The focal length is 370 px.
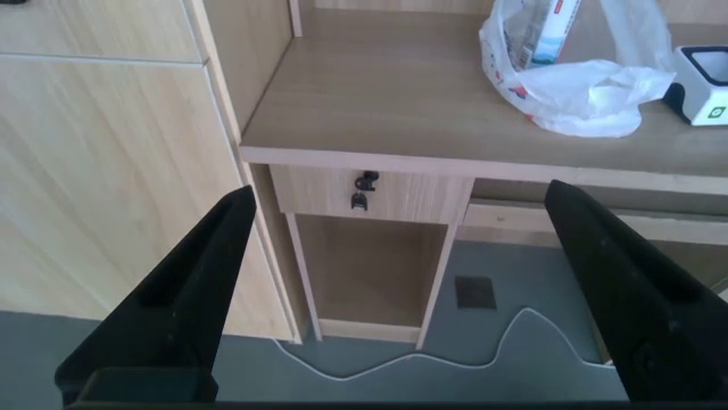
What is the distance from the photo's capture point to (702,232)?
56.5cm

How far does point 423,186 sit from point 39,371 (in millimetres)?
1025

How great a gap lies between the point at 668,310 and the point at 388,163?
0.413 metres

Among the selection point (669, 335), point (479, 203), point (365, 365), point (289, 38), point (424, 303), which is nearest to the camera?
point (669, 335)

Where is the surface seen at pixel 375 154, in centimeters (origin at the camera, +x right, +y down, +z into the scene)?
(1.5, -7.2, 47.5)

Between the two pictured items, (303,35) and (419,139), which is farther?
(303,35)

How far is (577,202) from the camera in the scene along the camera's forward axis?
4.47 inches

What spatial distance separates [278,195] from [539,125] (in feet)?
1.254

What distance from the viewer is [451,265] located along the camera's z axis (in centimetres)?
113.5

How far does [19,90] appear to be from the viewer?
44.9 cm

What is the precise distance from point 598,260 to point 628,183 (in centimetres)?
46.6

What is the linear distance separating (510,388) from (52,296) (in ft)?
3.657

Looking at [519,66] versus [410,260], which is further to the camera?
[410,260]

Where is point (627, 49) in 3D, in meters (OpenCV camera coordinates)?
(0.352, -0.217, 0.500)

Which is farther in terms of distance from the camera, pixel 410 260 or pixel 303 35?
pixel 410 260

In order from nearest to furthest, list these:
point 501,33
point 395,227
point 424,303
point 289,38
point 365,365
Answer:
point 501,33, point 289,38, point 424,303, point 365,365, point 395,227

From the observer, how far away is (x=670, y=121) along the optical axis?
1.739ft

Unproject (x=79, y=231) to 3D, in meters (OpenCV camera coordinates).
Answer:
(-0.500, 0.035, 0.656)

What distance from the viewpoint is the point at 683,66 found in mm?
523

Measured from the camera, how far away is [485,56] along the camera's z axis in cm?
52.4

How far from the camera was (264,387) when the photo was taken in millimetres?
909

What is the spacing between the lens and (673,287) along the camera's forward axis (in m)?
0.085

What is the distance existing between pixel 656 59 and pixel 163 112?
1.999ft
